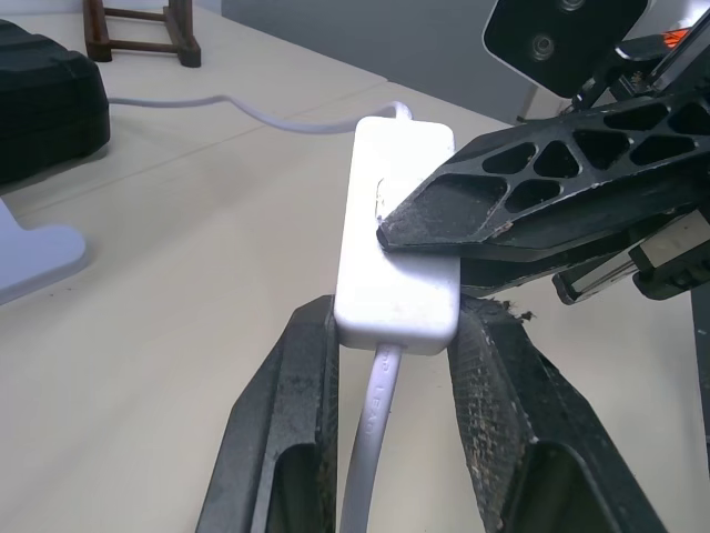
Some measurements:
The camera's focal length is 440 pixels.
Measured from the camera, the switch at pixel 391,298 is 8cm away.
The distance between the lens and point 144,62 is 50cm.
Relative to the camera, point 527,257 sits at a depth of 9cm.
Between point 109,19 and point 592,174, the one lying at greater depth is point 109,19.
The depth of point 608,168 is 8cm.
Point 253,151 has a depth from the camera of 37cm.
